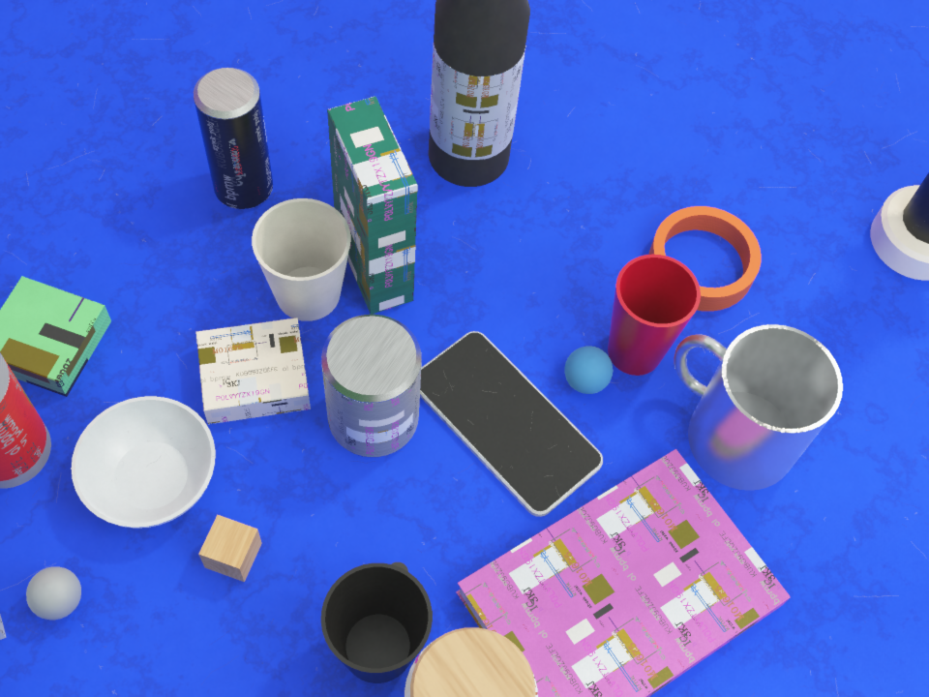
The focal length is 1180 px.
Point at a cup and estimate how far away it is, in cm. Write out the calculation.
Location: (303, 252)
Edges: (286, 314), (309, 198)
Size in pixels = sqrt((309 - 286)^2 + (314 - 198)^2) = 118 px
Physical size ≈ 10.0 cm
Depth = focal length * physical size / size in pixels = 1180 * 10.0 / 118 = 100.0 cm
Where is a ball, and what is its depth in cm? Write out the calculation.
Location: (588, 370)
Edges: (564, 370), (612, 370)
Size in pixels = 612 - 564 = 48 px
Physical size ≈ 3.9 cm
Depth = focal length * physical size / size in pixels = 1180 * 3.9 / 48 = 95.9 cm
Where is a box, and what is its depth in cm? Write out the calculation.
Location: (49, 334)
Edges: (30, 384), (64, 291)
Size in pixels = sqrt((64 - 30)^2 + (384 - 291)^2) = 99 px
Physical size ≈ 8.1 cm
Depth = focal length * physical size / size in pixels = 1180 * 8.1 / 99 = 96.5 cm
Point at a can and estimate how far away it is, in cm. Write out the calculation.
Location: (234, 136)
Edges: (205, 145), (265, 131)
Size in pixels = sqrt((265 - 205)^2 + (145 - 131)^2) = 62 px
Physical size ≈ 5.1 cm
Depth = focal length * physical size / size in pixels = 1180 * 5.1 / 62 = 97.1 cm
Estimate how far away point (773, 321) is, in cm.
103.2
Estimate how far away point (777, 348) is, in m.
0.921
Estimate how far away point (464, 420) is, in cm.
96.1
